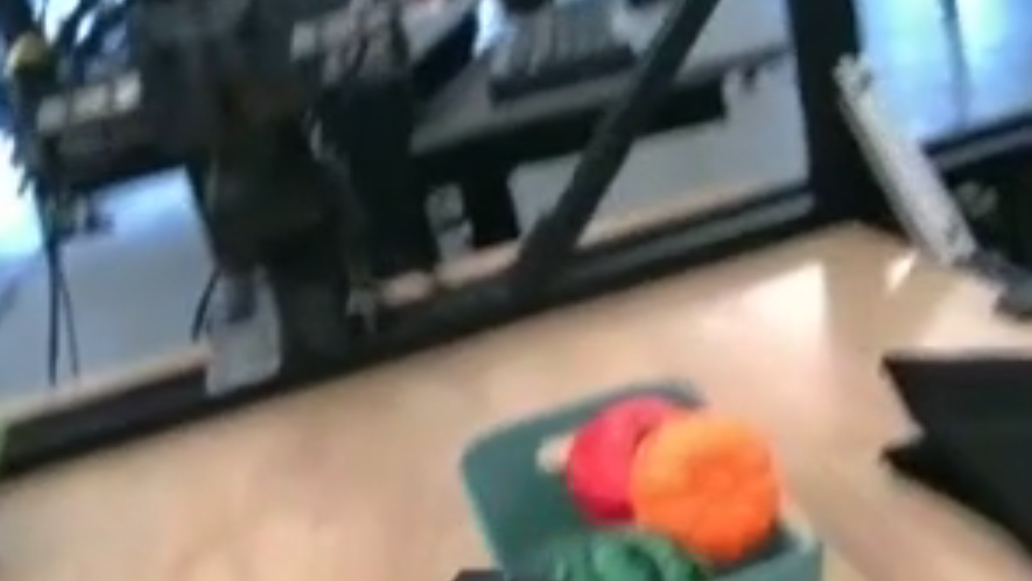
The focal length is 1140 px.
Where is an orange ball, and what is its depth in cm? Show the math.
Location: (704, 467)
Edges: (640, 448), (778, 517)
Size in the image = √((778 - 640)² + (517 - 448)²) = 154 px
Actual size ≈ 5.2 cm
Distance from the camera = focal length × actual size / size in the image = 1140 × 5.2 / 154 = 38.5 cm
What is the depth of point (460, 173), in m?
1.128
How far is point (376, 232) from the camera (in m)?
1.081
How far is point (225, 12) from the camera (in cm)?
50.5
